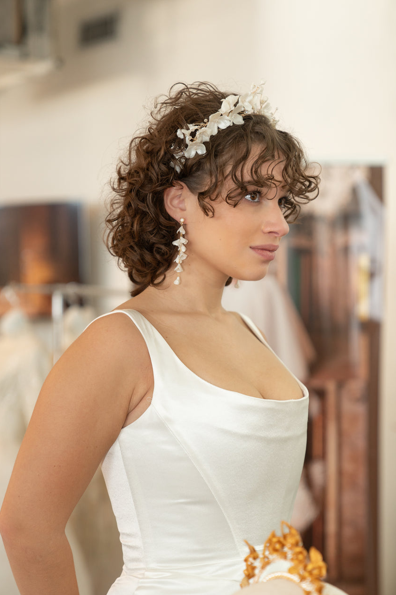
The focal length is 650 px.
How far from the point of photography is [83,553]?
2.69 m

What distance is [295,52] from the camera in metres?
3.00

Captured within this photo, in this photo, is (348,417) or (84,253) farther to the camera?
(84,253)

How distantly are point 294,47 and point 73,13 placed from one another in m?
1.89

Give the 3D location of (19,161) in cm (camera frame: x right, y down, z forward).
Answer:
(-130, -99, 469)

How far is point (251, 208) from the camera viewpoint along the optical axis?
118cm

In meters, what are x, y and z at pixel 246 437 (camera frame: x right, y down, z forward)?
(0.09, 0.25, 1.14)

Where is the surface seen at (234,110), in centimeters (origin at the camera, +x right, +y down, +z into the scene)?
(7, -35, 120)

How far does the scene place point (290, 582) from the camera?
741 millimetres

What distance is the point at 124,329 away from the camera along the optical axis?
1.11 m

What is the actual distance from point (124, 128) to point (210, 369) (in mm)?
2938

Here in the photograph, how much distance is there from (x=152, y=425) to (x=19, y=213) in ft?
10.9

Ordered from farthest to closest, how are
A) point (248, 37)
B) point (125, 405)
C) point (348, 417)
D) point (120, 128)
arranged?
point (120, 128)
point (248, 37)
point (348, 417)
point (125, 405)

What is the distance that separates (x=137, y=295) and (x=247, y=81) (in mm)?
2153

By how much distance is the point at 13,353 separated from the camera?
9.67ft

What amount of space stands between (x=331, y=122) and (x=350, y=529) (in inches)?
70.1

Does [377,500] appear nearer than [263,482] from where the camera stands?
No

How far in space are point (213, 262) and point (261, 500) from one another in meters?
0.45

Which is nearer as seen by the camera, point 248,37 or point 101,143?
point 248,37

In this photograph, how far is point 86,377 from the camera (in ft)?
3.41

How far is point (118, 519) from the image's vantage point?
47.1 inches

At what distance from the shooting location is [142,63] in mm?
3733

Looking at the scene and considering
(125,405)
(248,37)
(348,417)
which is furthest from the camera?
(248,37)
